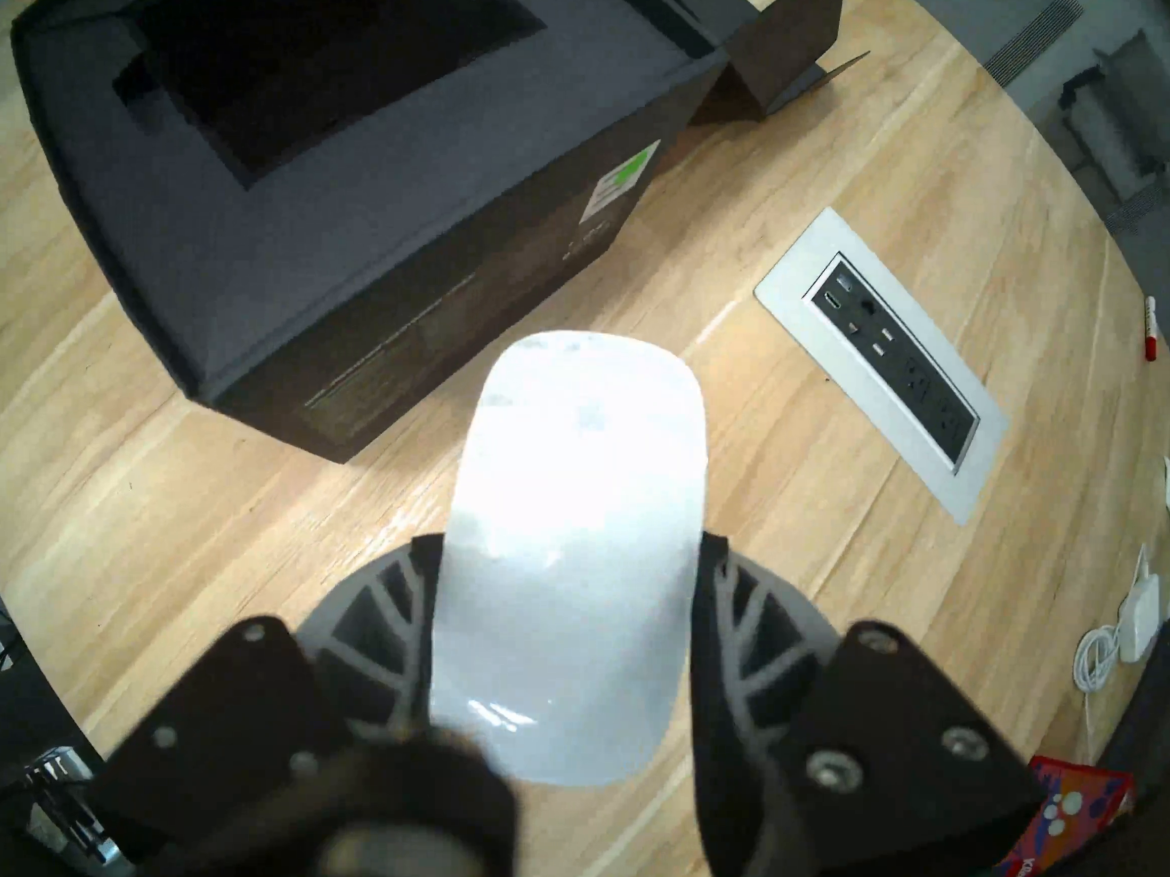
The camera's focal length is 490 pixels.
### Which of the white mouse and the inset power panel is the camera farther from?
inset power panel

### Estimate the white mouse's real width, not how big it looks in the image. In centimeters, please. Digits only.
5.6

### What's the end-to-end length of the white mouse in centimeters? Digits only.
11.0

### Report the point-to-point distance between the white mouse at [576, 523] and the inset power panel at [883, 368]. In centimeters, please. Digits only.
34.4

